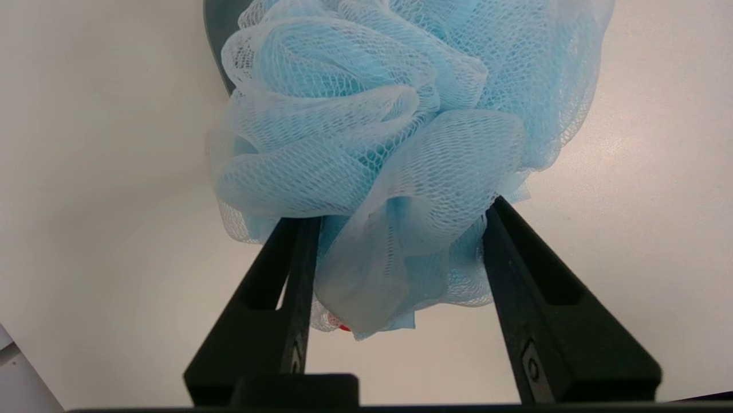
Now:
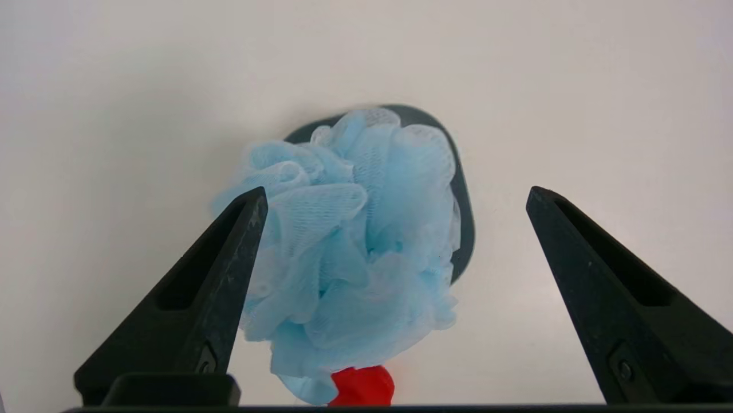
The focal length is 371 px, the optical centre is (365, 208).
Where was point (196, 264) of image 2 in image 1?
on the gripper
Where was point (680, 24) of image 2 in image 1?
out of view
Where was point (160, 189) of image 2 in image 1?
[83, 54]
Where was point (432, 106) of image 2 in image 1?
out of view
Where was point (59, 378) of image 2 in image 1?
[42, 286]
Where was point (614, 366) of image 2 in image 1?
on the gripper
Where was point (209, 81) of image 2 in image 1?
out of view
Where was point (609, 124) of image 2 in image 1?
out of view
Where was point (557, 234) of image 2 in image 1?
on the gripper
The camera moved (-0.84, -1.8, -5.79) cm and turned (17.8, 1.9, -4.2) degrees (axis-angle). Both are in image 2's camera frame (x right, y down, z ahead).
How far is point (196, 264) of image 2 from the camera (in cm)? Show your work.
Same point in image 1: it moves with the camera, so can't triangulate
Depth by eye ≈ 8.8 cm
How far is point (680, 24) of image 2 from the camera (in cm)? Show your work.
Same point in image 1: out of view, so can't triangulate
Depth by eye ≈ 26.5 cm
